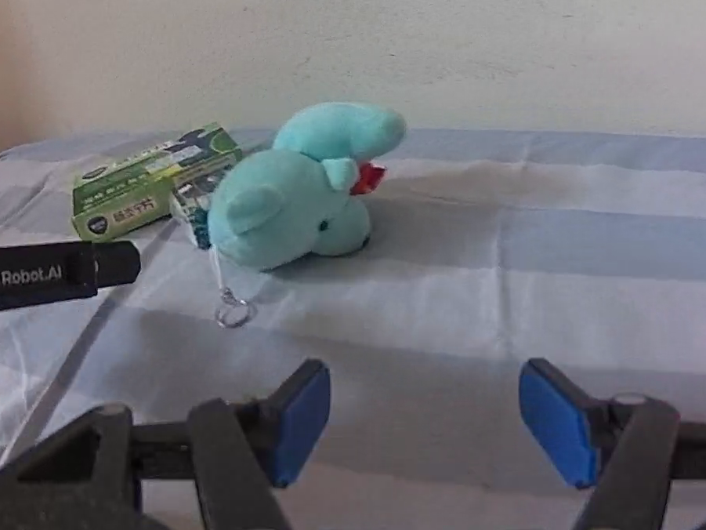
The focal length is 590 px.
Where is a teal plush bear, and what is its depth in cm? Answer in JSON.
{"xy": [284, 205], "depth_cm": 25.7}
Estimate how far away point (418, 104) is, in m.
0.44
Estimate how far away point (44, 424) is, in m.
0.21
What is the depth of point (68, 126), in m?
0.52
